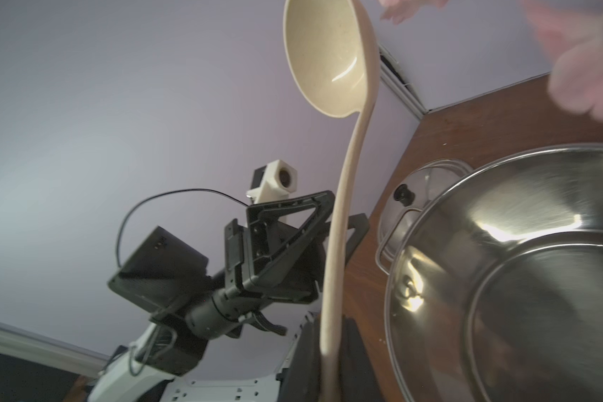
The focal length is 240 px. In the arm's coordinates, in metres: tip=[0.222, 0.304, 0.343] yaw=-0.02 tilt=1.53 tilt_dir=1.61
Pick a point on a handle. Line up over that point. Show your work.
Handle: at (338, 265)
Spot straight below the gripper: below the image
Offset right in the image ~ 0.022 m
Offset up in the image ~ 0.012 m
Image right, in the arm's axes = (cos(yaw), sin(yaw)) = (cos(-0.02), sin(-0.02)) = (1.000, -0.020)
Image up, in the arm's axes = (-sin(yaw), cos(yaw)) = (0.020, 1.000)
Move = offset right * image right + offset up * image up = 0.022 * (1.000, -0.020) + 0.012 * (0.020, 1.000) = (0.022, 0.012) m
Target = tip + move = (0.222, 0.304) + (0.022, 0.012) = (0.244, 0.316) m
Length of the move = sqrt(0.022**2 + 0.012**2) = 0.025 m
Lined up to begin with (within 0.02 m)? 0.025 >= 0.02, so no
